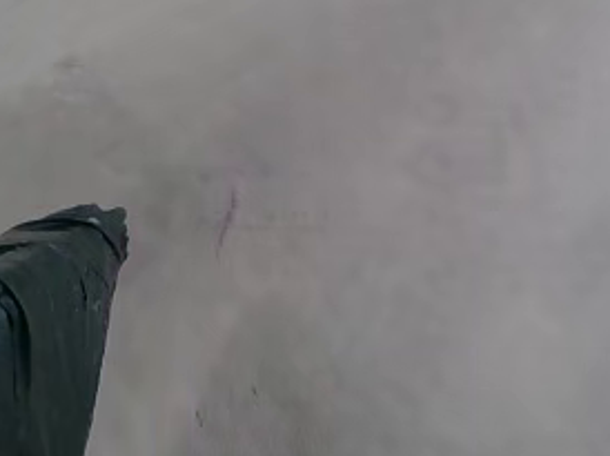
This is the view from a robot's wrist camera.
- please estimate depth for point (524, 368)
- Maybe 0.117 m.
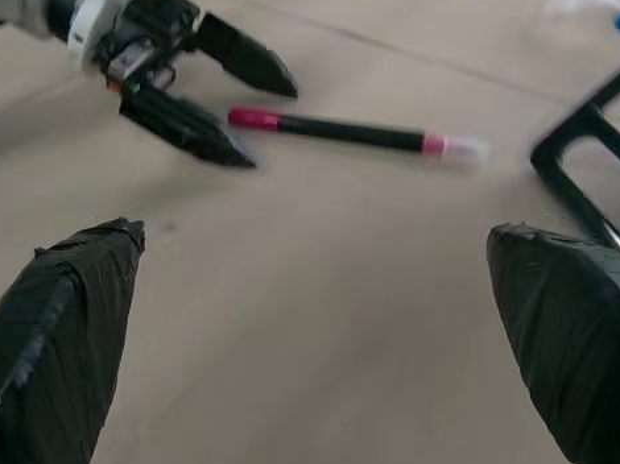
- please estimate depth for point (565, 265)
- Maybe 0.080 m.
